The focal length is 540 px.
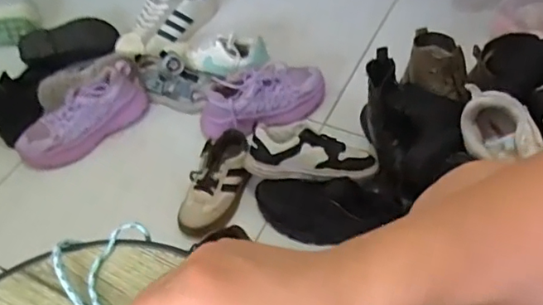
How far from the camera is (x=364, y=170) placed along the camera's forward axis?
882 millimetres

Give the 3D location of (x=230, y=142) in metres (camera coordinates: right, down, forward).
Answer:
(-0.073, -0.018, 0.956)

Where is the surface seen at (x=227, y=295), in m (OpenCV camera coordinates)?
(-0.021, 0.067, 0.253)

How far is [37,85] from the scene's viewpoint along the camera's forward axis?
1.062 metres

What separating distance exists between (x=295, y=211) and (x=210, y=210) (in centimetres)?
14.2

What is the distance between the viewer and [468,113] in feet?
2.404

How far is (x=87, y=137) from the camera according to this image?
0.993 m

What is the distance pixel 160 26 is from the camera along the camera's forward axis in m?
1.185

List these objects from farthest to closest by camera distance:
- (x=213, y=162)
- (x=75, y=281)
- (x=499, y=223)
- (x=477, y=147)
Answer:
(x=213, y=162), (x=477, y=147), (x=75, y=281), (x=499, y=223)

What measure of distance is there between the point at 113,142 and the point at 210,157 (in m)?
0.206

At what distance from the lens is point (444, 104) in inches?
34.32

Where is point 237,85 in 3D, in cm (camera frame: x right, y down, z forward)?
(-6.5, -12.6, 101.1)

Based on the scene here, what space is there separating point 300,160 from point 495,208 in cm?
56.4

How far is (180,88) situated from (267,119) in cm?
19.3

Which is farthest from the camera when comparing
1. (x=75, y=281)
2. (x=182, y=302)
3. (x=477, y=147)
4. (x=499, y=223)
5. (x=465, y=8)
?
(x=465, y=8)

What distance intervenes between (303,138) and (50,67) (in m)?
0.620

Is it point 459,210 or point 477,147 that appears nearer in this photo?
point 459,210

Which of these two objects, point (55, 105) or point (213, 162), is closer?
point (213, 162)

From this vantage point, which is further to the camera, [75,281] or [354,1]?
[354,1]

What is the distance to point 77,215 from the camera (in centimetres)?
92.4

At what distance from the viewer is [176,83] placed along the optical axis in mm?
1066

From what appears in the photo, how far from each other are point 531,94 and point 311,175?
1.145 ft

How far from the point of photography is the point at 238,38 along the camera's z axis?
1.094 m
